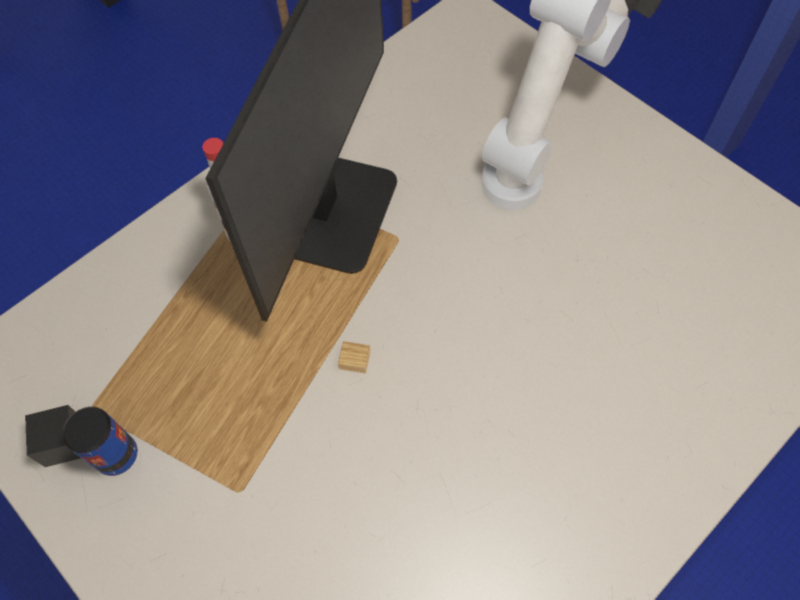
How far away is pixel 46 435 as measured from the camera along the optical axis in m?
1.120

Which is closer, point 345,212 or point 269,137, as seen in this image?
point 269,137

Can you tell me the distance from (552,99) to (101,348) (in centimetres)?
81.0

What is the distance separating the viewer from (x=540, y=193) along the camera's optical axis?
136.7 centimetres

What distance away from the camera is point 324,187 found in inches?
49.00

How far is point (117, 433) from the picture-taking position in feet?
3.567

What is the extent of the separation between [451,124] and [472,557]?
0.773 meters

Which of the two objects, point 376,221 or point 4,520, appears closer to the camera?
point 376,221

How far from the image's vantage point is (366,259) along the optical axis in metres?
1.305

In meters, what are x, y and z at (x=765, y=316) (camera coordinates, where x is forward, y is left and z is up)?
(1.252, -0.584, -0.026)

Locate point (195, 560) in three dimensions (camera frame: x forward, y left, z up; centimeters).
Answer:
(109.5, 28.6, -36.4)

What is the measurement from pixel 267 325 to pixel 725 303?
74.0 cm

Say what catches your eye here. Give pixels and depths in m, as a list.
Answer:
- can [100, 441]: 1.052 m

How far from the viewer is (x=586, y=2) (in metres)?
1.074

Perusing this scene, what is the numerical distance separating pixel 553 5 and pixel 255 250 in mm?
538

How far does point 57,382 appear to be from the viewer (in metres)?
1.226

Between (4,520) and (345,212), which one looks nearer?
(345,212)

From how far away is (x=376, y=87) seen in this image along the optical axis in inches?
58.95
